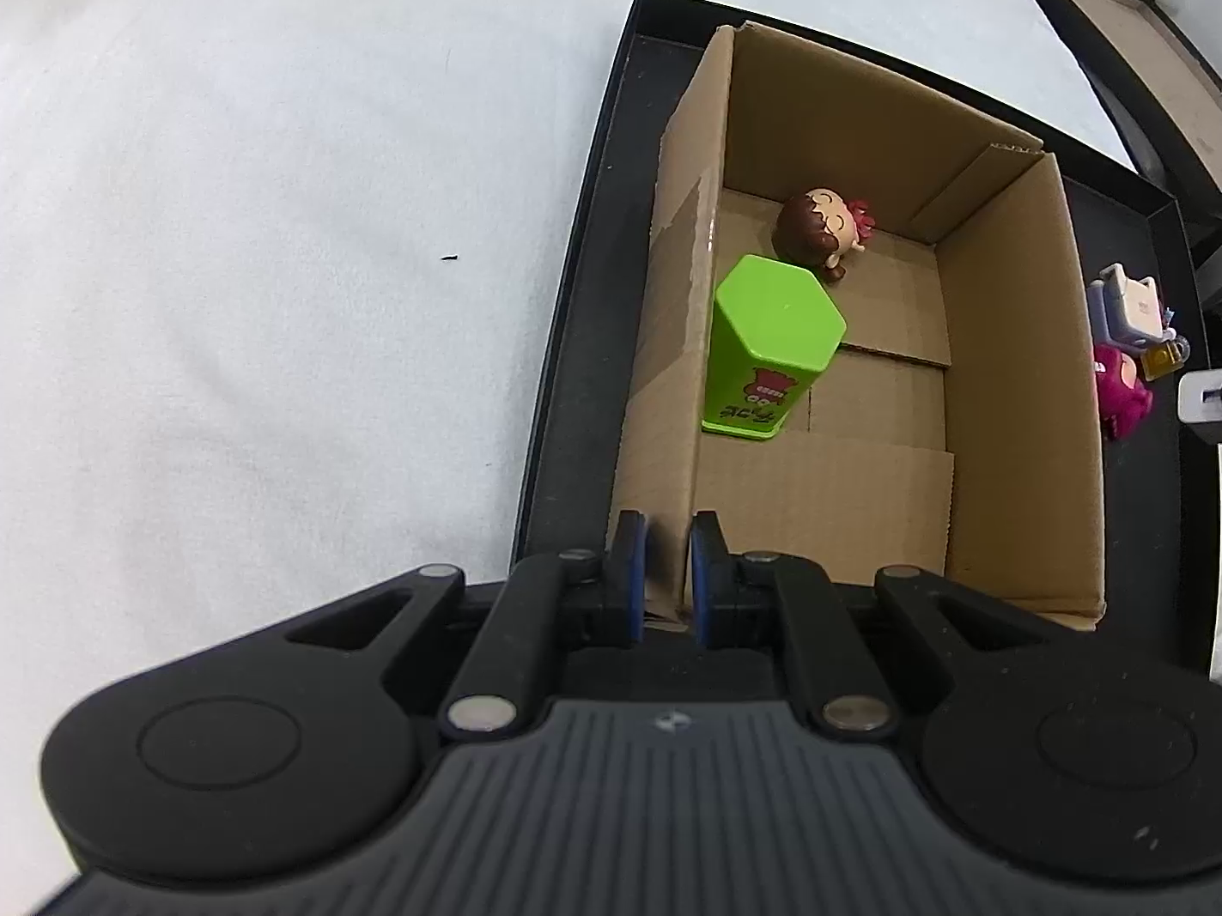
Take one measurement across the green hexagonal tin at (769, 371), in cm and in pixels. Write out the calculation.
Physical size ≈ 7.0 cm
Endpoints: (758, 440), (787, 264)
Apparent size = √((787 - 758)² + (440 - 264)²) = 178 px
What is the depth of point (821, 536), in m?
0.251
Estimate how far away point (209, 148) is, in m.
0.257
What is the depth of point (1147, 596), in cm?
29.6
